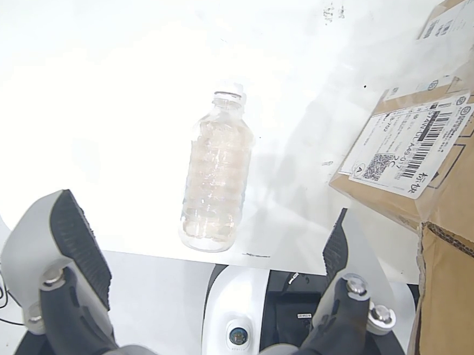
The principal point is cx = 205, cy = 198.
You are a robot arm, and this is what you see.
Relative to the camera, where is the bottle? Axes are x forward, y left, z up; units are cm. 27.0, -1.1, 5.9
